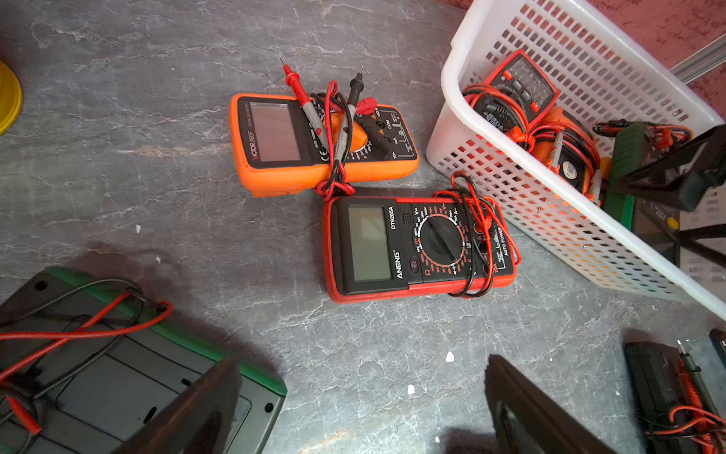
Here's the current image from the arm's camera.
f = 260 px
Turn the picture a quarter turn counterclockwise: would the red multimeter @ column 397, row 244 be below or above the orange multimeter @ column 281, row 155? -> Above
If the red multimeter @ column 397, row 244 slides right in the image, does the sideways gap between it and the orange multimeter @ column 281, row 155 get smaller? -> No
